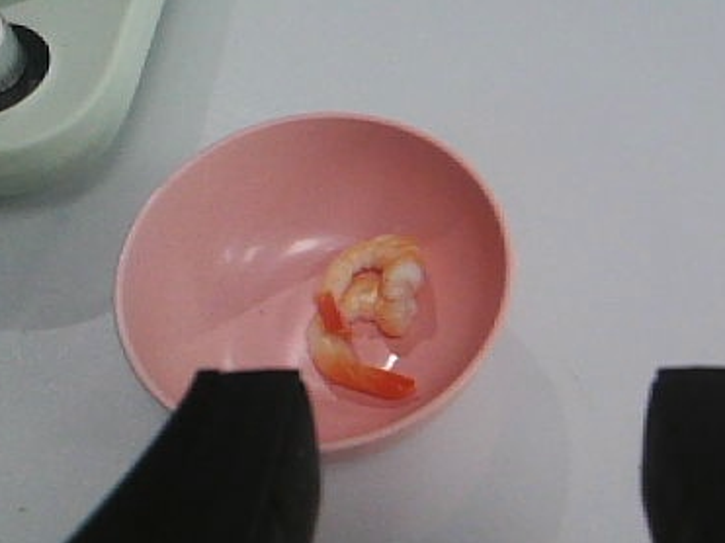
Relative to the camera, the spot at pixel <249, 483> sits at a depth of 9.4cm.
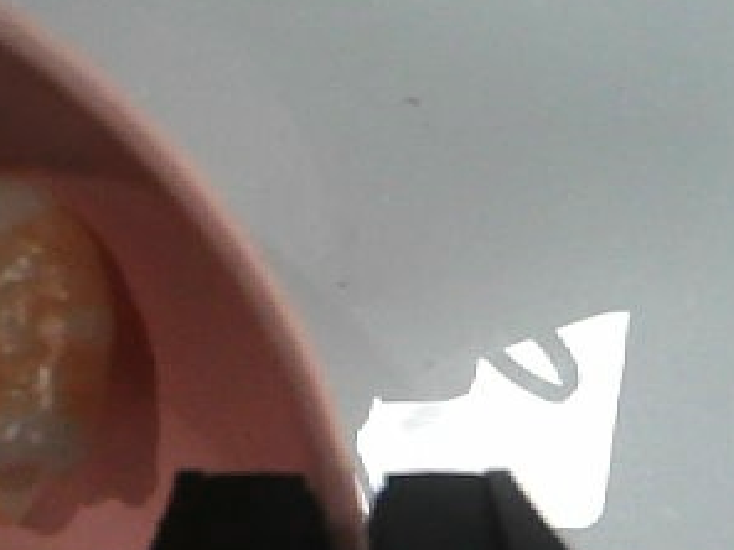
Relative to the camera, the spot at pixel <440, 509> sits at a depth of 10.2cm.
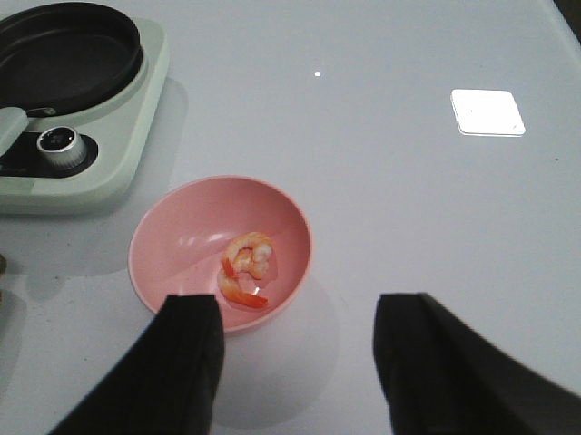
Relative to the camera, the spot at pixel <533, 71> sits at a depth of 55.5cm.
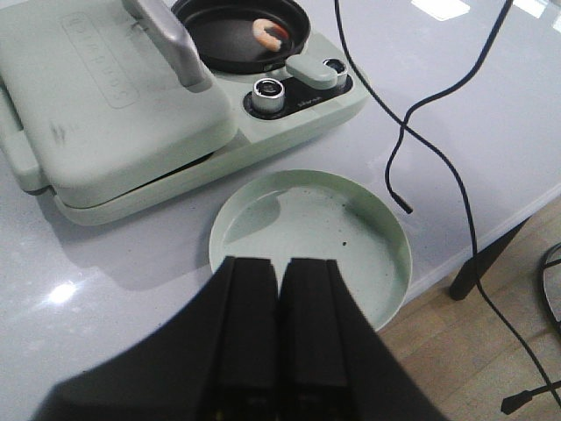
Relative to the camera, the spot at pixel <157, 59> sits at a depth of 39.8cm.
